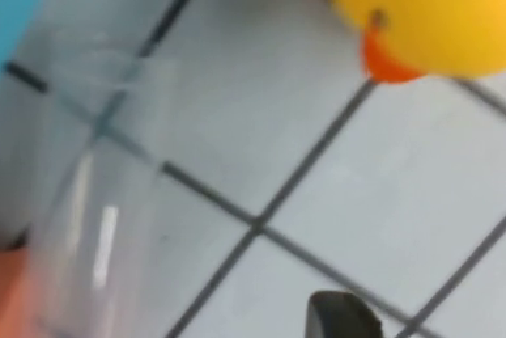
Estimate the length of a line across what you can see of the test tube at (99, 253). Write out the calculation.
Real size ≈ 2.5 cm
Edges: (28, 243), (146, 260)
Apparent size = √((146 - 28)² + (260 - 243)²) = 119 px
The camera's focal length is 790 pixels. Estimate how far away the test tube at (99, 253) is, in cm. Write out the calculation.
Distance = focal length × real size / apparent size = 790 × 2.5 / 119 = 16.6 cm
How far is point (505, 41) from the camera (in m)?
0.112
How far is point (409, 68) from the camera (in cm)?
12.6
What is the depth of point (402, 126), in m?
0.157
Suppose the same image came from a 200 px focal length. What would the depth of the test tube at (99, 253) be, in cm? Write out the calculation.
Distance = focal length × real size / apparent size = 200 × 2.5 / 119 = 4.2 cm
